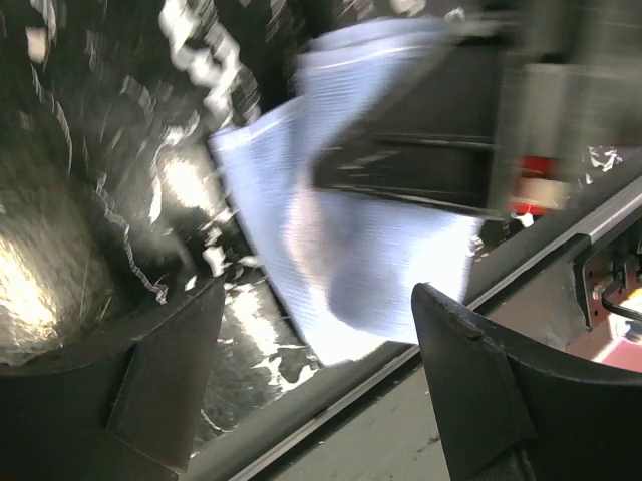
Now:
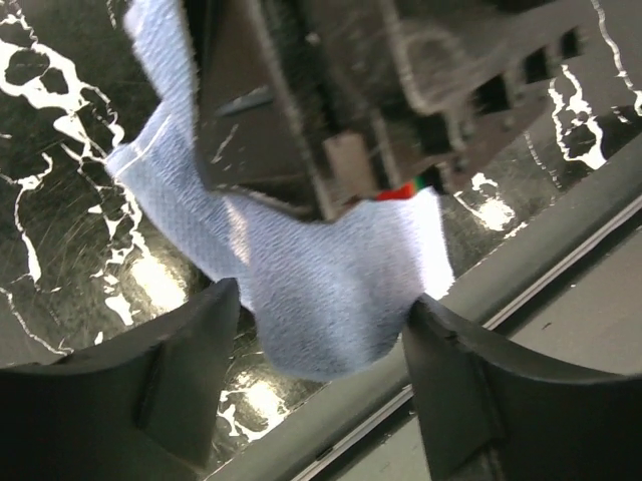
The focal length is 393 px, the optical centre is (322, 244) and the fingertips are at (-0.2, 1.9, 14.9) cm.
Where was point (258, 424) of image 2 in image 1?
[293, 376]
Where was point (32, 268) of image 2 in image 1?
[153, 210]
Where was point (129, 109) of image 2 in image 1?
[265, 96]
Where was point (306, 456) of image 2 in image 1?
[308, 413]
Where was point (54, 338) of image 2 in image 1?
[154, 274]
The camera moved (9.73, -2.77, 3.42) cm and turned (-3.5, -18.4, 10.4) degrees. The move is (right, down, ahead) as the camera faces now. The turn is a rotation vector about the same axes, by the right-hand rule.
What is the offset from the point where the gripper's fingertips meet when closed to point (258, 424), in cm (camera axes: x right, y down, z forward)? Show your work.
Same point in image 1: (293, 376)
Lens distortion: small
With the camera's turn undone = (293, 376) rotated by (3.5, 18.4, -10.4) degrees = (443, 346)
Parallax in x = 443 - 258 = 185 px
Pixels from centre = 443 - 322 = 121 px
Depth = (focal length * move right - pixels from centre * move ahead) / parallax = (393 * 9.73 - 121 * 3.42) / 185 = (3823.89 - 413.82) / 185 = 3410.07 / 185 = 18.4 cm
Right of the camera = (x - centre x) * depth / focal length = (258 - 322) * 18.4 / 393 = -3.0 cm
Down from the camera = (y - centre y) * depth / focal length = (424 - 244) * 18.4 / 393 = 8.4 cm
From the fingertips = (right, down, depth) - fingertips = (-3.0, 8.4, 18.4) - (-0.2, 1.9, 14.9) = (-2.8, 6.5, 3.5) cm
Would the fingertips close on that exact spot? no
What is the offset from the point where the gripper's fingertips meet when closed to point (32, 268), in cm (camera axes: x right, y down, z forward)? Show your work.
Same point in image 1: (153, 210)
Lens distortion: small
With the camera's turn undone = (153, 210) rotated by (3.5, 18.4, -10.4) degrees = (282, 207)
Parallax in x = 282 - 32 = 250 px
Pixels from centre = 282 - 322 = -40 px
Depth = (focal length * move right - pixels from centre * move ahead) / parallax = (393 * 9.73 - (-40) * 3.42) / 250 = (3823.89 - (-136.8)) / 250 = 3960.69 / 250 = 15.8 cm
Right of the camera = (x - centre x) * depth / focal length = (32 - 322) * 15.8 / 393 = -11.7 cm
Down from the camera = (y - centre y) * depth / focal length = (268 - 244) * 15.8 / 393 = 1.0 cm
From the fingertips = (right, down, depth) - fingertips = (-11.7, 1.0, 15.8) - (-0.2, 1.9, 14.9) = (-11.5, -0.9, 0.9) cm
Would the fingertips close on that exact spot? no
